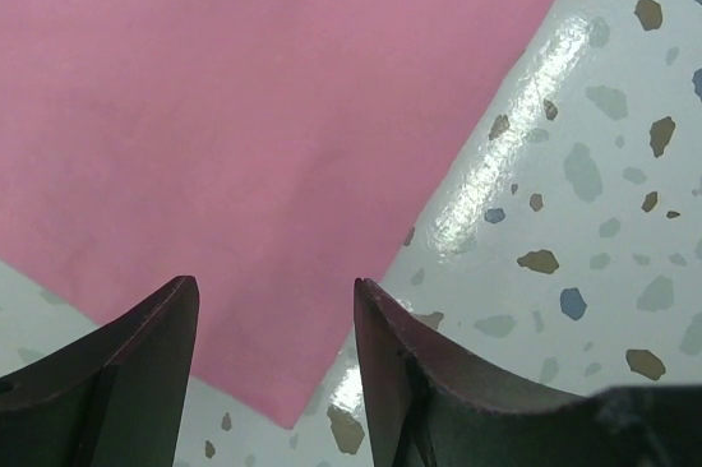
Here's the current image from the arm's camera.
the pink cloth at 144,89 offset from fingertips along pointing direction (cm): 12.1
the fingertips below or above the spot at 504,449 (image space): above
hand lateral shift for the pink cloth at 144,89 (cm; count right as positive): -6.7
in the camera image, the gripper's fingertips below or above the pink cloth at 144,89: below
